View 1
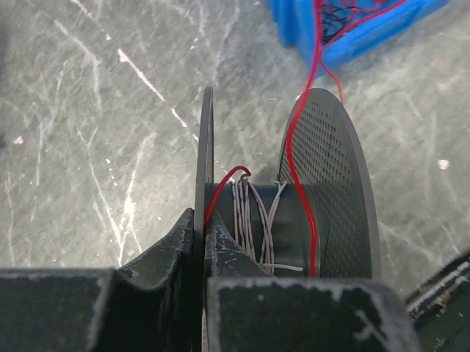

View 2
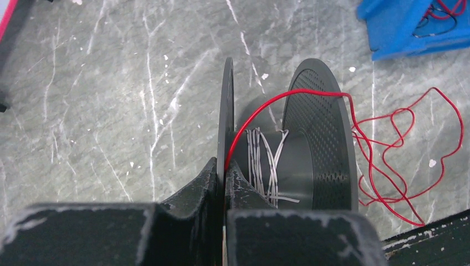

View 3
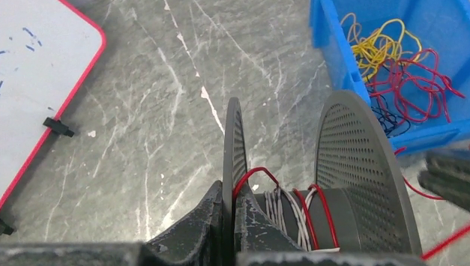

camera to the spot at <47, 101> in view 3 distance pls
It's 46.5 centimetres away.
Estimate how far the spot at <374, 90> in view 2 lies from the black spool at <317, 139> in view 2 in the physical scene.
About 21.1 centimetres, straight-line.
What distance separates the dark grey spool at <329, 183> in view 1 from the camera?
The depth is 14.8 centimetres.
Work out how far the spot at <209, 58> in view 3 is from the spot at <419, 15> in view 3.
They're about 30.3 centimetres apart.
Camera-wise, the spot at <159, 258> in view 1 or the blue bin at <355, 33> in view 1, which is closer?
The spot at <159, 258> in view 1, it seems.
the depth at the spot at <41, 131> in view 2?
31.0 centimetres.
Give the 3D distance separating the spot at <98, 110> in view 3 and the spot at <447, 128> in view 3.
Roughly 47.3 centimetres in a straight line.
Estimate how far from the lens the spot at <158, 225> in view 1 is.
That's 36.2 centimetres.
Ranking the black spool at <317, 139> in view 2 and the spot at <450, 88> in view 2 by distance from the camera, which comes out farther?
the spot at <450, 88> in view 2
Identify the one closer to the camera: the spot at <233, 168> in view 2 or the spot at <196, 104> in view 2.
It's the spot at <233, 168> in view 2.
